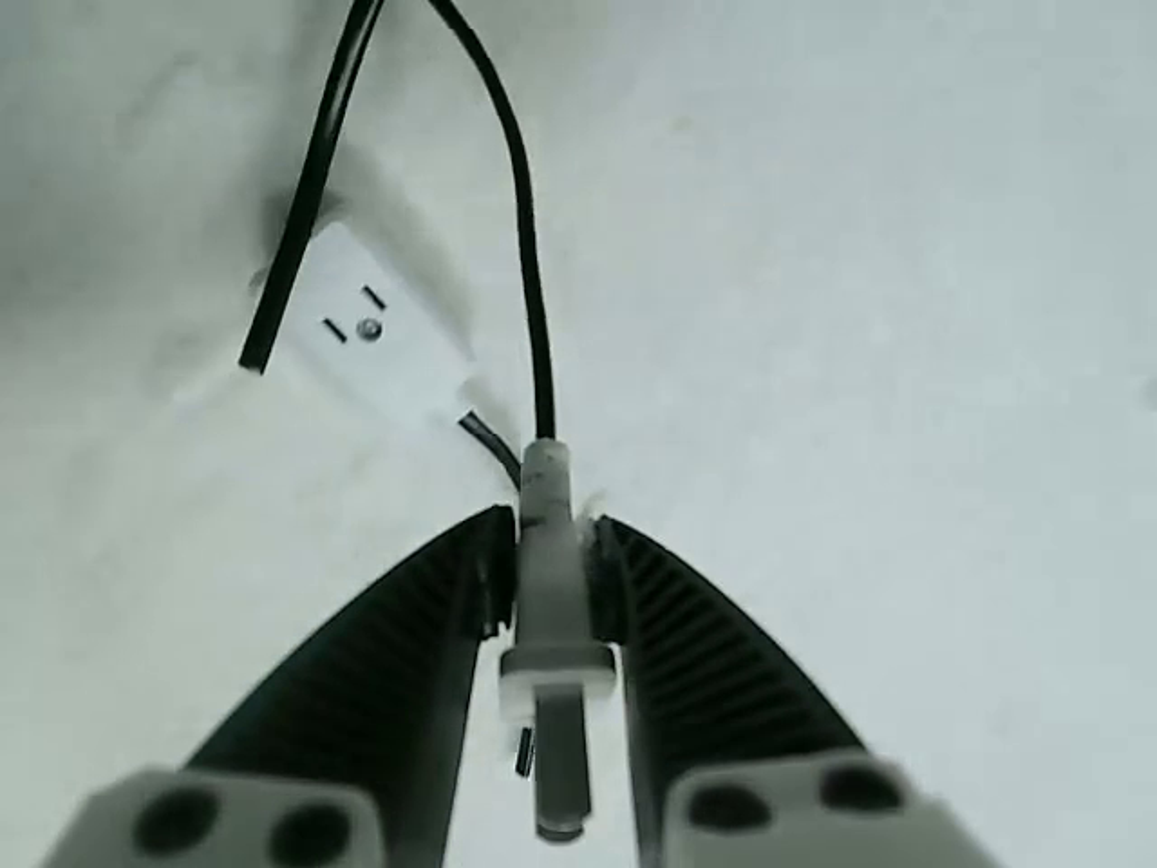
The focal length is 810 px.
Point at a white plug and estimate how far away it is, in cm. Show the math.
Position in the image: (358, 324)
Edge pixels: (300, 269), (464, 411)
Size in the image = sqrt((464 - 300)^2 + (411 - 269)^2) = 217 px
Actual size: about 5.5 cm
Distance from the camera = focal length * actual size / size in the image = 810 * 5.5 / 217 = 20.5 cm
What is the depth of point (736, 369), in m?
0.223
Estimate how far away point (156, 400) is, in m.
0.204
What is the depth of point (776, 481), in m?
0.237
